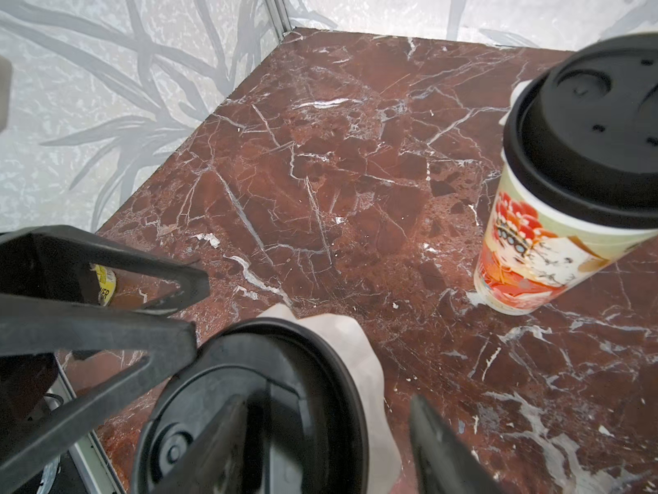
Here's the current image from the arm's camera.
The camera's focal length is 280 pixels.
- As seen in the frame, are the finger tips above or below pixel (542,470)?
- above
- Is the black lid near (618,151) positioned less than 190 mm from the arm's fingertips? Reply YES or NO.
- YES
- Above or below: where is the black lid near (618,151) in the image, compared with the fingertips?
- above
